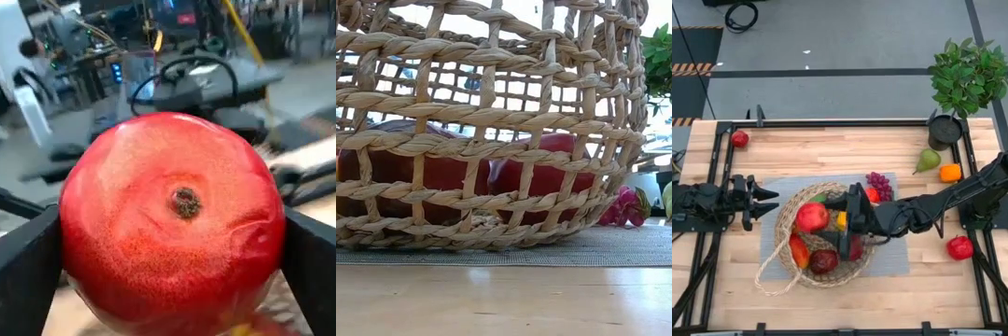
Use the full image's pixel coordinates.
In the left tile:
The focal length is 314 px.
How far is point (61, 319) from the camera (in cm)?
49.0
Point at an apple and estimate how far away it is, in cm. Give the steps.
Location: (173, 220)
Opposite edges: (61, 235), (285, 220)
Size in pixels = sqrt((285 - 61)**2 + (235 - 220)**2) = 225 px
Actual size ~ 6.6 cm
Depth = focal length * actual size / size in pixels = 314 * 6.6 / 225 = 9.2 cm
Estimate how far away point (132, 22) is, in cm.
455.8
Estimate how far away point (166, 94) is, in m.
0.380
